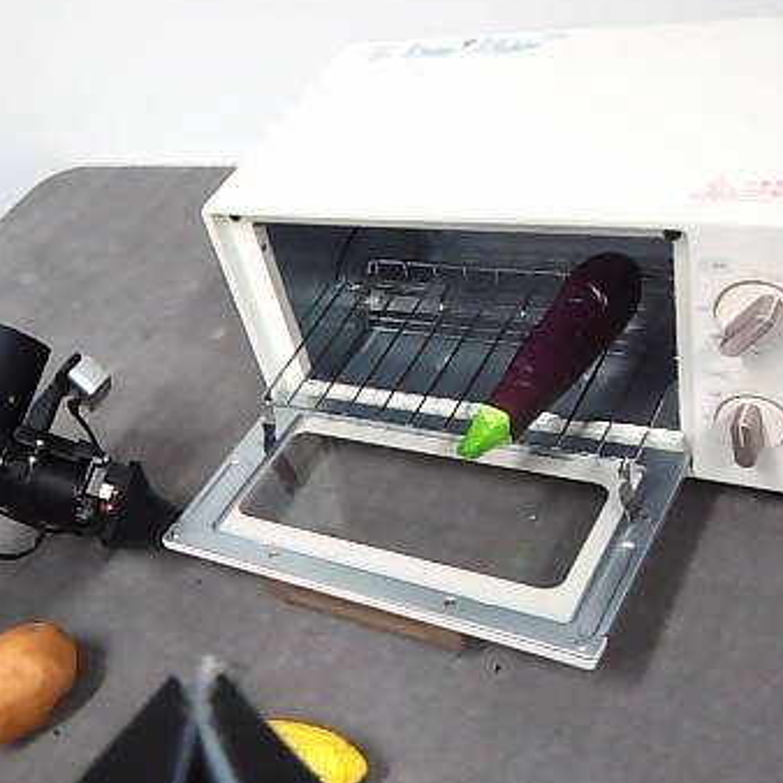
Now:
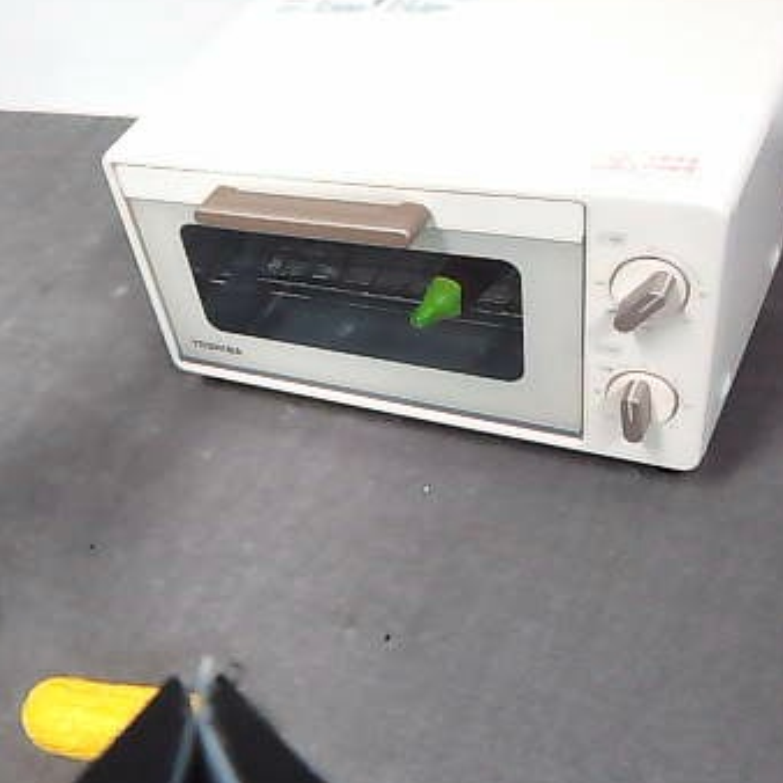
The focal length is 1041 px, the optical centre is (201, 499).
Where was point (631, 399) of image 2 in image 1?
[741, 424]
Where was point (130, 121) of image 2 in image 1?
[227, 170]
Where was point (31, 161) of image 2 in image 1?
[131, 212]
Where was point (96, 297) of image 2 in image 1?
[195, 341]
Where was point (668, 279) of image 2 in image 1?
[774, 302]
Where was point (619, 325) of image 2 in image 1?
[726, 350]
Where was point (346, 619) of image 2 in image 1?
[454, 650]
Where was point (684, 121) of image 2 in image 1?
out of view
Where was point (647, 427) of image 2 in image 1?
[759, 451]
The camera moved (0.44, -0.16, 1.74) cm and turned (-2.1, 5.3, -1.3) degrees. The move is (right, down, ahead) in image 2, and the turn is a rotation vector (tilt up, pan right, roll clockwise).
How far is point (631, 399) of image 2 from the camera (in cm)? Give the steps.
Same point in image 1: (741, 424)
Lens distortion: small
With the camera's turn undone = (741, 424) rotated by (2.1, -5.3, 1.3) degrees = (627, 400)
Parallax in x = 627 − 631 = -4 px, too small to triangulate
Depth ≈ 56.4 cm
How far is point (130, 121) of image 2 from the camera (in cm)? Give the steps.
Same point in image 1: (227, 170)
Lens distortion: small
With the camera's turn undone = (227, 170) rotated by (2.1, -5.3, 1.3) degrees = (138, 127)
Parallax in x = 138 − 130 = 8 px, too small to triangulate
Depth ≈ 110.4 cm
